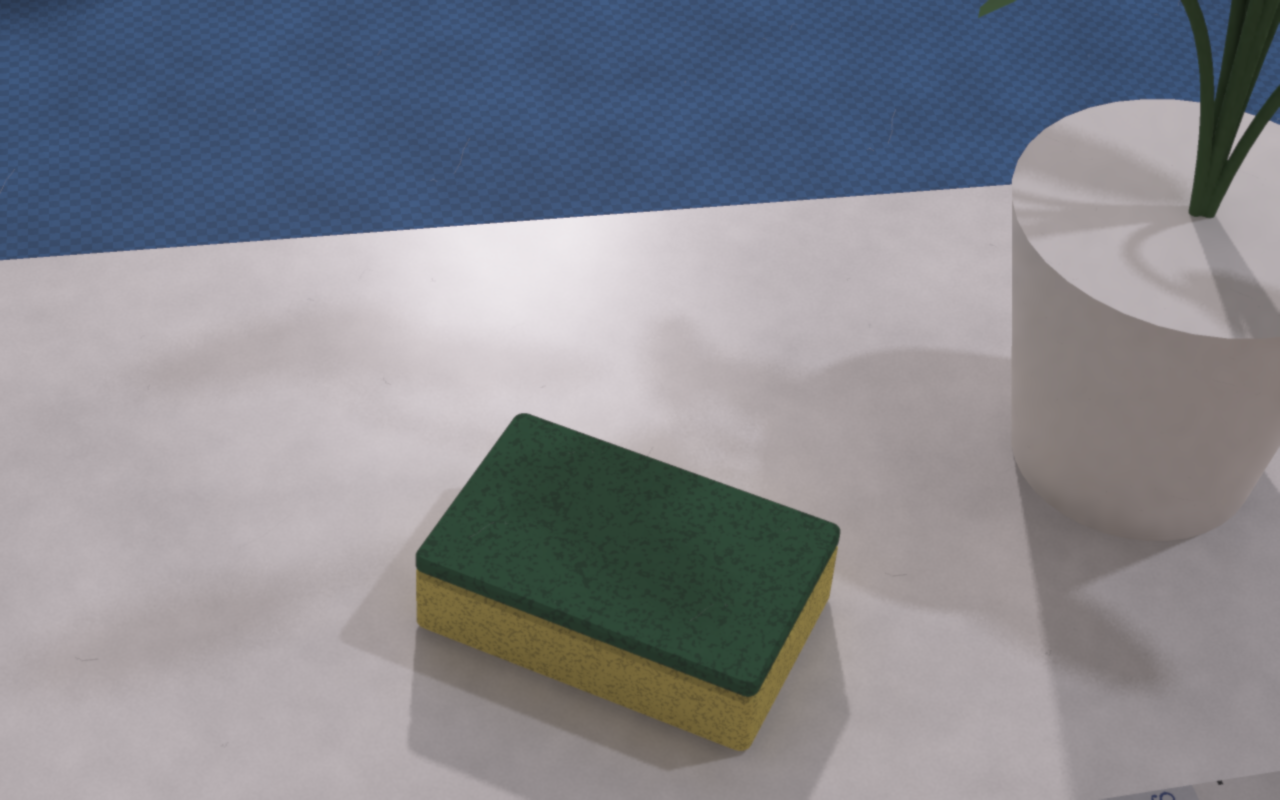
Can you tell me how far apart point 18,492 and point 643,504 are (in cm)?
19.4

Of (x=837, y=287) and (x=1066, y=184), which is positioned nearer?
(x=1066, y=184)

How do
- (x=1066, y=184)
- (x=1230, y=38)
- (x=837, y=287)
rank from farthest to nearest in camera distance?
(x=837, y=287) > (x=1066, y=184) > (x=1230, y=38)

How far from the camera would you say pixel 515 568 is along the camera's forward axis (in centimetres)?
65.3

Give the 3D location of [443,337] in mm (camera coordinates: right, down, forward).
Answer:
(-66, -21, 767)

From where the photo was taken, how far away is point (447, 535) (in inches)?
26.00

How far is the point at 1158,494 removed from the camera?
0.698m

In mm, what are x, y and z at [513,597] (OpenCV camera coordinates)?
(-36, 55, 646)

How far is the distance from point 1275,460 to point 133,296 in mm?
381

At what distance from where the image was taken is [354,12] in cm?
203.2

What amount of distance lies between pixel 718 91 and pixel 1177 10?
454 millimetres

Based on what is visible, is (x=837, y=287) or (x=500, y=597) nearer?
(x=500, y=597)

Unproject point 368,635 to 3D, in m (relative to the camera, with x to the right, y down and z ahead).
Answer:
(-0.079, 0.069, 0.672)

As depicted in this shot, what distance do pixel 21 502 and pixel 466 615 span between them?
149 millimetres

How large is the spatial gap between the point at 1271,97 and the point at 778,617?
200mm

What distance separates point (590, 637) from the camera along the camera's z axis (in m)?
0.644

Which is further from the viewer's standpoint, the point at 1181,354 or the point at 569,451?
the point at 569,451

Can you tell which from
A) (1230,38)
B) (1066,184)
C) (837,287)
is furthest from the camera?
(837,287)

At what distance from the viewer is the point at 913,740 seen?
65.5 centimetres

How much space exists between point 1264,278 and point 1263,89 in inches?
56.60

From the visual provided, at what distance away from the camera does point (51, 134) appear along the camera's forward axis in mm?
1882

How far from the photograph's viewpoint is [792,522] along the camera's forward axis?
67.2 cm

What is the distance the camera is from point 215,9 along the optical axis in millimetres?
2024
